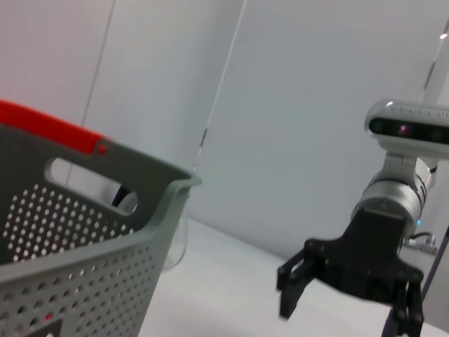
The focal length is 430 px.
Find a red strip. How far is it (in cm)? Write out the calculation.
Location: (49, 126)
Edge pixels: (44, 138), (52, 116)
Size in the image = sqrt((52 - 44)**2 + (138 - 116)**2) = 23 px
Actual size ~ 2.4 cm
Distance = focal length * actual size / size in the image = 430 * 2.4 / 23 = 44.9 cm
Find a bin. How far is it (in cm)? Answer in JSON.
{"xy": [83, 231], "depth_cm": 42.4}
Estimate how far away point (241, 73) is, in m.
0.89
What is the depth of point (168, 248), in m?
0.35
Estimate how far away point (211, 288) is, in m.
0.61
